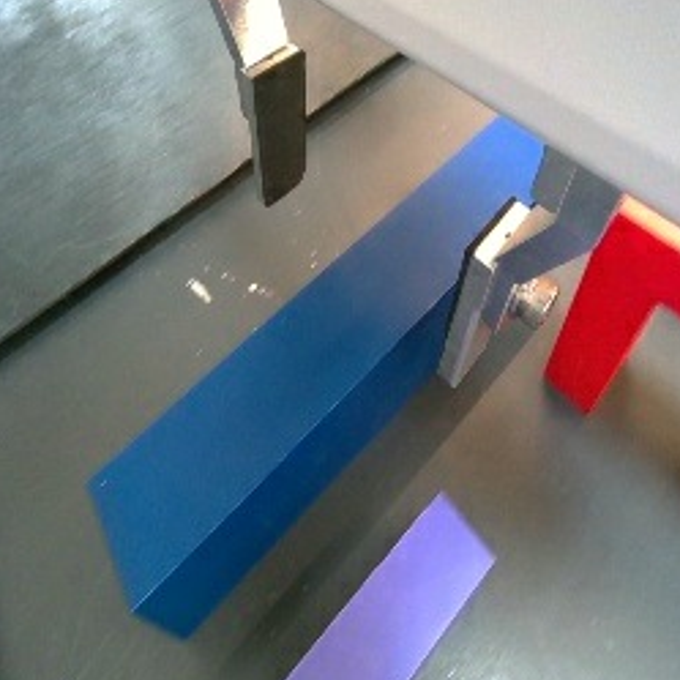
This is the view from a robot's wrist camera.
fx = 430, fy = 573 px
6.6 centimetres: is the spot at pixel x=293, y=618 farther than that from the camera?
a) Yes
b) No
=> a
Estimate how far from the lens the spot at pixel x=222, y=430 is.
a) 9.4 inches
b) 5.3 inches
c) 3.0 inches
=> b
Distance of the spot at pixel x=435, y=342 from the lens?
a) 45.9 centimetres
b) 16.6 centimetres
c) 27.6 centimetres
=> b
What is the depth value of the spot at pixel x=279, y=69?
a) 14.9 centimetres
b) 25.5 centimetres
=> a
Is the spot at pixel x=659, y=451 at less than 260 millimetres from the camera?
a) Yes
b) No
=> a
